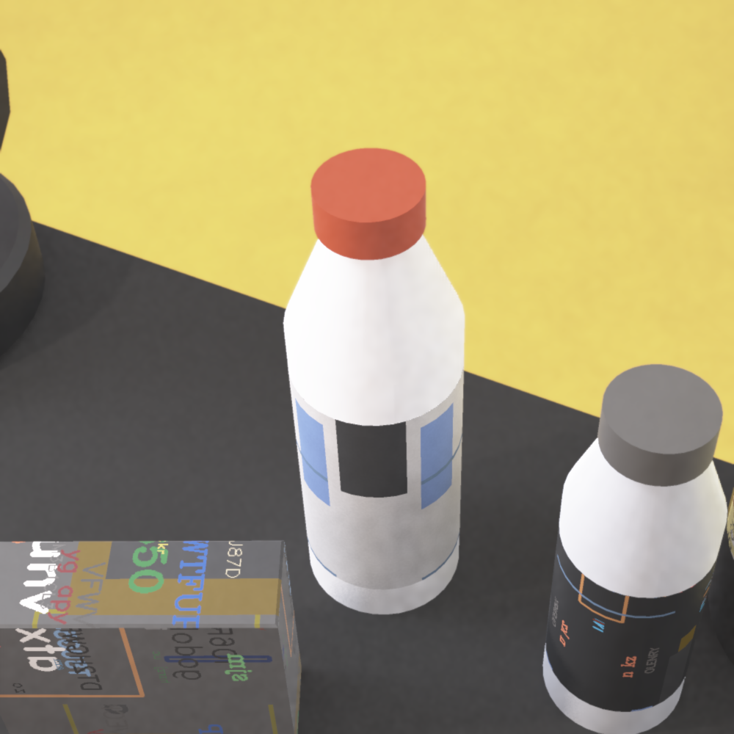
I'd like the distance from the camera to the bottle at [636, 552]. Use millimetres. 358 millimeters
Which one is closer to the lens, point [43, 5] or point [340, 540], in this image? Point [340, 540]
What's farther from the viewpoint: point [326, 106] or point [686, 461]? Point [326, 106]
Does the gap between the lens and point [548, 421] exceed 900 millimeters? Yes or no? No
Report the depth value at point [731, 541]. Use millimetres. 422 millimeters
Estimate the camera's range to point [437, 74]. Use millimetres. 1929 millimeters
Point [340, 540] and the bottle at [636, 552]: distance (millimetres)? 109 millimeters
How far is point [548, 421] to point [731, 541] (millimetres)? 107 millimeters
